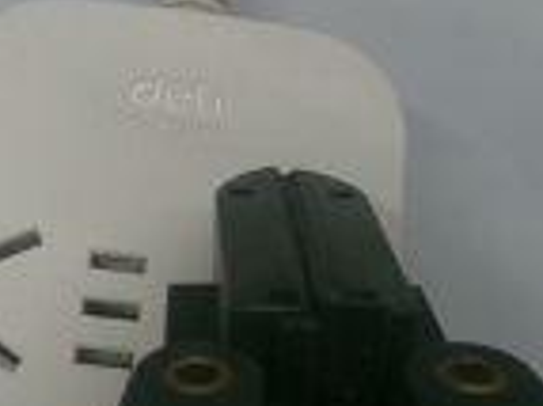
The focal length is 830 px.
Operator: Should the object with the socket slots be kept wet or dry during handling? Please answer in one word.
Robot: Dry
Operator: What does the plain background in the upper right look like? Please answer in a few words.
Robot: A plain, bluish-grey surface.
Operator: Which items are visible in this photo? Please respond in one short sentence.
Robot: A white power strip and a black gripper with brass-coloured rings are visible.
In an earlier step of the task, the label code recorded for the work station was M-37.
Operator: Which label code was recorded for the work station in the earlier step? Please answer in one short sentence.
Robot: The label code recorded for the work station was M-37.
Operator: How far from the camera would you say the power strip at [149, 115] is (inches)?
Robot: I'd say 4.7 inches.
